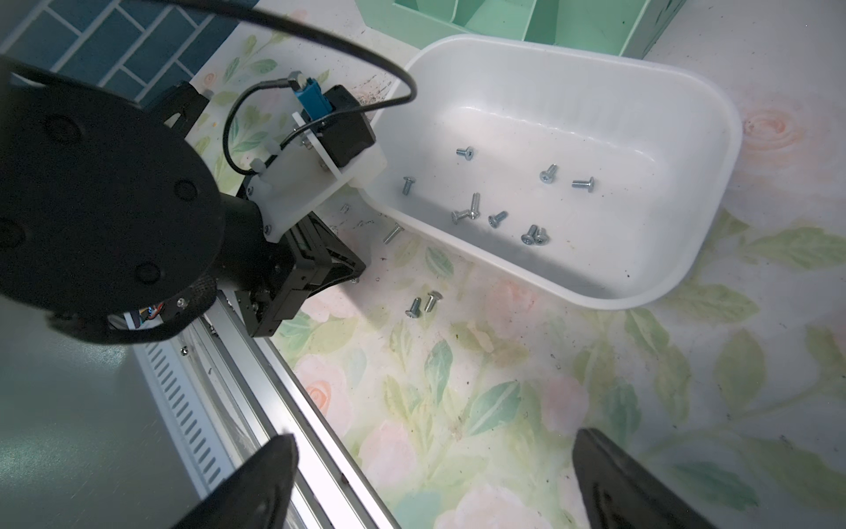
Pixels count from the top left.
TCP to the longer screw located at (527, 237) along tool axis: 176 millimeters
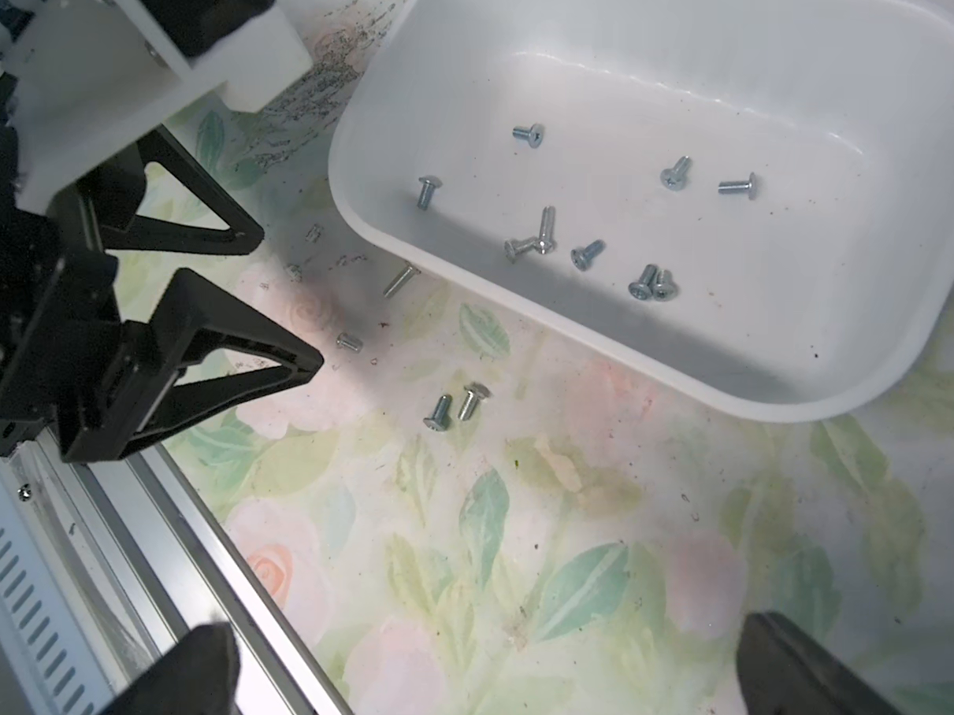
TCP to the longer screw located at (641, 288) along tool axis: 177 millimeters
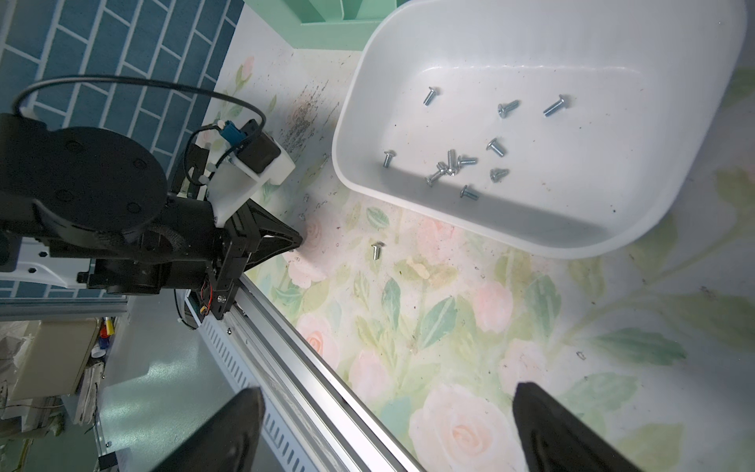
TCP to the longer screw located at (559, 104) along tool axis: 178 millimeters
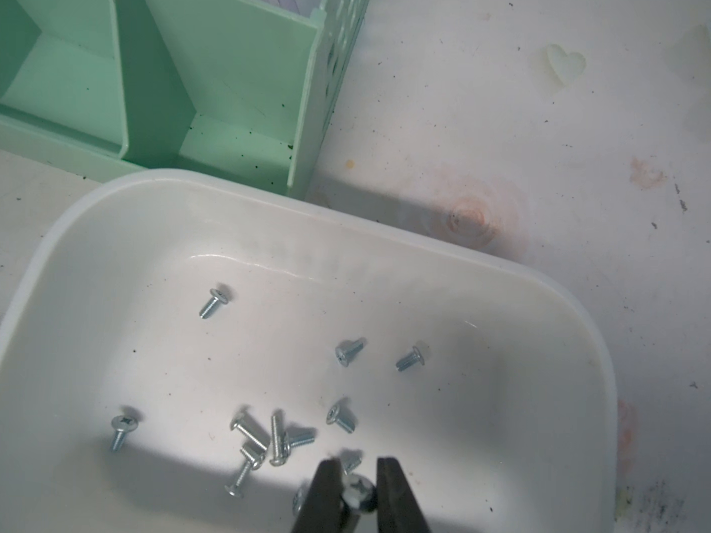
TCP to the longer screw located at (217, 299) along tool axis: 111 millimeters
